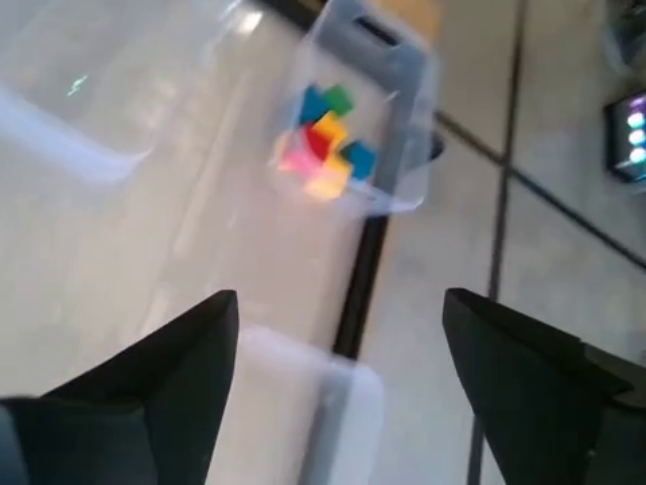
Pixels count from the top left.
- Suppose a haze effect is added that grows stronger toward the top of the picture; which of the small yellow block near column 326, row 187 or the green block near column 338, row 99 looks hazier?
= the green block
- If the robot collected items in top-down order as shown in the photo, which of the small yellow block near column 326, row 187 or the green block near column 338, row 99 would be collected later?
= the small yellow block
